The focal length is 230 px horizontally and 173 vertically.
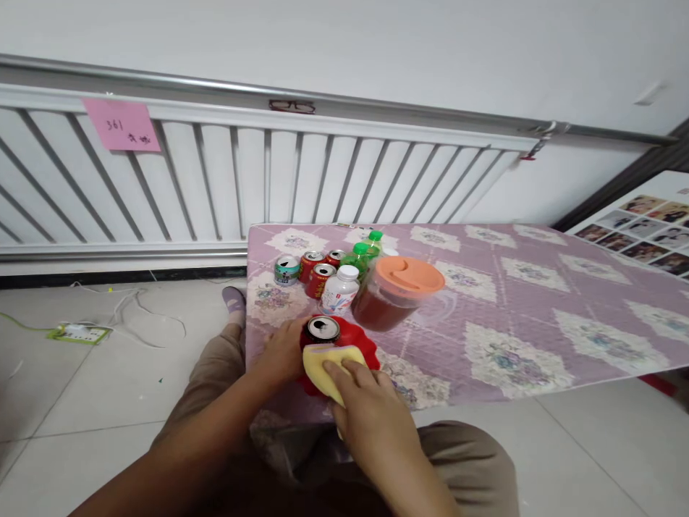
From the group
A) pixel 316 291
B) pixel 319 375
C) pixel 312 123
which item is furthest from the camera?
pixel 312 123

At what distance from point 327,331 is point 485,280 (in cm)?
64.2

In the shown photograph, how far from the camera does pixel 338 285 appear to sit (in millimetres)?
463

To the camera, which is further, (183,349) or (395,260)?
(183,349)

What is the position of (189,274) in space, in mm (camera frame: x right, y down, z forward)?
(-826, 113, 1080)

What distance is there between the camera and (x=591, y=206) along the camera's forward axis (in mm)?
1509

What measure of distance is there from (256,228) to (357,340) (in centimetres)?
63.9

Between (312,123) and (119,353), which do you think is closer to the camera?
(312,123)

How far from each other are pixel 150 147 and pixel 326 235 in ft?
2.145

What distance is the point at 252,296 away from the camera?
0.542 m

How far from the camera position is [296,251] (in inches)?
29.74

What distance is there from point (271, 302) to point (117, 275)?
1.034m

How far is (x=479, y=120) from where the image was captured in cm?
91.9

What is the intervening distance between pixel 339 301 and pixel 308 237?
1.457ft

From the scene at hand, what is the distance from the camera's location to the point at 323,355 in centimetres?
32.9

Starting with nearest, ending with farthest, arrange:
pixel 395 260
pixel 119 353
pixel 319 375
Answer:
pixel 319 375 < pixel 395 260 < pixel 119 353

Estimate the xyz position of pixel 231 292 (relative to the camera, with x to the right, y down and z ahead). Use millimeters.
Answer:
(-514, 204, 954)

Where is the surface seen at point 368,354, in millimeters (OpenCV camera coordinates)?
(42, 239, 441)

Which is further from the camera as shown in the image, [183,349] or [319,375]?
[183,349]

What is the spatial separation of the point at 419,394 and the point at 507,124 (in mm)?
1198

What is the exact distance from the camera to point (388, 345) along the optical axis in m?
0.510

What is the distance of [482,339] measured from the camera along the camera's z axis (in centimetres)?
58.9

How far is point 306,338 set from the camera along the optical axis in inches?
14.39
